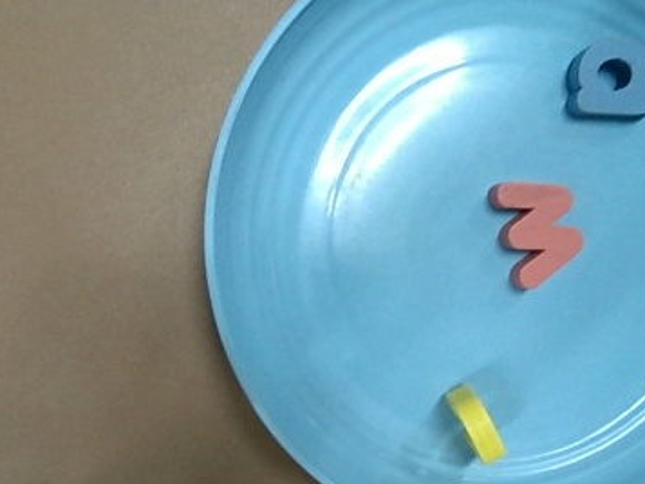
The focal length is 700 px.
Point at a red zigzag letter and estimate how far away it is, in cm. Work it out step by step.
Pixel: (533, 232)
Endpoints: (526, 182), (550, 275)
Apparent size = sqrt((550 - 526)^2 + (275 - 182)^2) = 96 px
Physical size: about 3.1 cm
Depth = focal length * physical size / apparent size = 700 * 3.1 / 96 = 22.6 cm
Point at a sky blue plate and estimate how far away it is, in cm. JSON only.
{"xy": [405, 91], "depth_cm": 22.7}
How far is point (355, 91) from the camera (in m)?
0.23
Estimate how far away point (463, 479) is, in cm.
23.8
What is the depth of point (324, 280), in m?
0.23
